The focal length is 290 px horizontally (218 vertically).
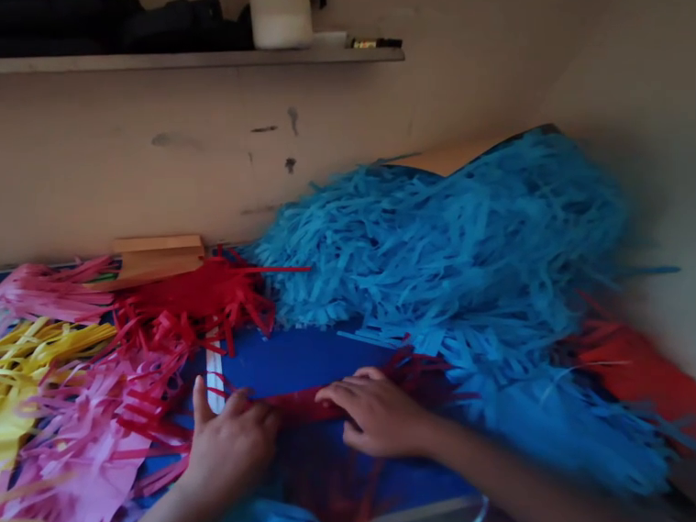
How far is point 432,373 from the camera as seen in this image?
1.413 feet

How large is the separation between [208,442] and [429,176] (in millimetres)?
525

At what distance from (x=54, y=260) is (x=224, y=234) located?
0.366 m

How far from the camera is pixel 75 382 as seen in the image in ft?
1.057

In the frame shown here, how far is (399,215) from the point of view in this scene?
0.452 m

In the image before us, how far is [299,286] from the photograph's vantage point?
0.476 m

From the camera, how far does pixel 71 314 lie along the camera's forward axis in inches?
16.01

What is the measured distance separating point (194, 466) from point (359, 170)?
22.27 inches

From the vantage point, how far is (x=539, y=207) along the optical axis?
0.401 metres

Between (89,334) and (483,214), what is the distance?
61.1 centimetres

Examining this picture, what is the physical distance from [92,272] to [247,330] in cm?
35.2

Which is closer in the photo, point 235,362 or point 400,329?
point 235,362

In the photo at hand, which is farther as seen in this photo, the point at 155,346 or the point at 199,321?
the point at 199,321

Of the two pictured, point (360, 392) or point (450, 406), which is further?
point (450, 406)

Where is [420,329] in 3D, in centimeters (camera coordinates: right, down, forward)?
(10.5, 13.8, 45.8)

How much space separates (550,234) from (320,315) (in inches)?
13.49

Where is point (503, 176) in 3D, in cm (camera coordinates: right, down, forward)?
(18.9, -13.9, 41.8)

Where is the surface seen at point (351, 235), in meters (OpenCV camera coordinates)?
(0.002, -0.051, 0.461)

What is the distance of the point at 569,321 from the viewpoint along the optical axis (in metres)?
0.458

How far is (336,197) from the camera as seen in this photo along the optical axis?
1.535 feet

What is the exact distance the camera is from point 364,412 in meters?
0.311
